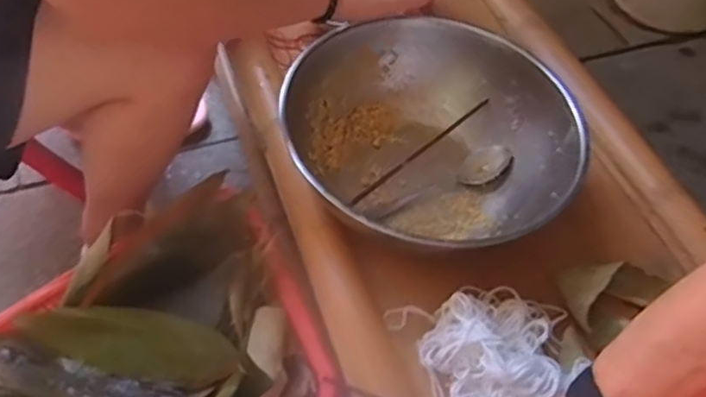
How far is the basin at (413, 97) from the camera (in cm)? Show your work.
Edges: (284, 133), (590, 133)
Real size ≈ 33.7 cm
Size in pixels = 590 - 284 = 306 px
Focal length ≈ 660 px
Depth = focal length × real size / size in pixels = 660 × 33.7 / 306 = 72.7 cm
